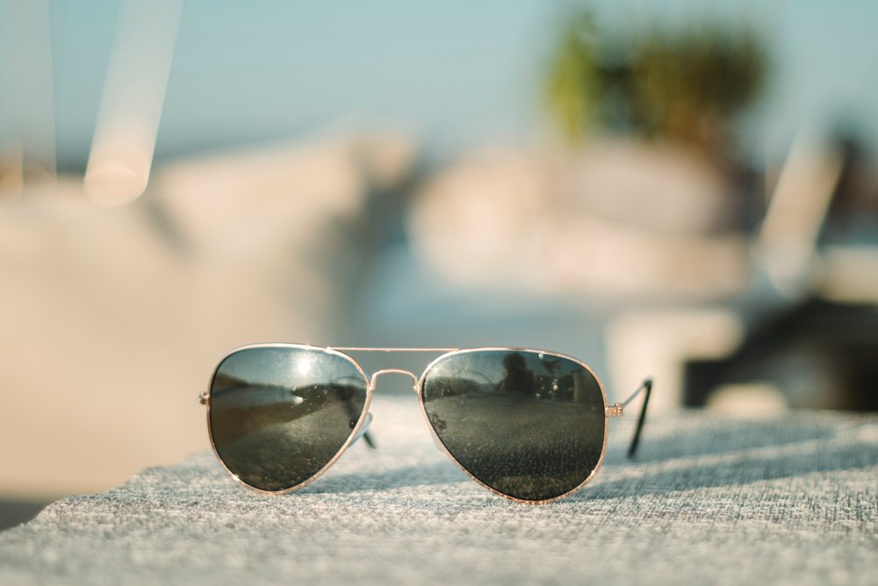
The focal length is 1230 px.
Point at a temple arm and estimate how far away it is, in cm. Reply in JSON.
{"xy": [643, 413], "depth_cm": 45.6}
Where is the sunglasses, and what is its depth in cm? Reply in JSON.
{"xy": [456, 396], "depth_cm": 42.4}
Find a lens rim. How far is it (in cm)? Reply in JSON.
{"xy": [514, 350], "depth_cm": 41.4}
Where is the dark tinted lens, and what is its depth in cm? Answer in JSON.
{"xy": [518, 419], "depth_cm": 41.4}
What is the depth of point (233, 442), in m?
0.42
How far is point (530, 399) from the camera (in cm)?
41.3
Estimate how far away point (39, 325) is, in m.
0.61
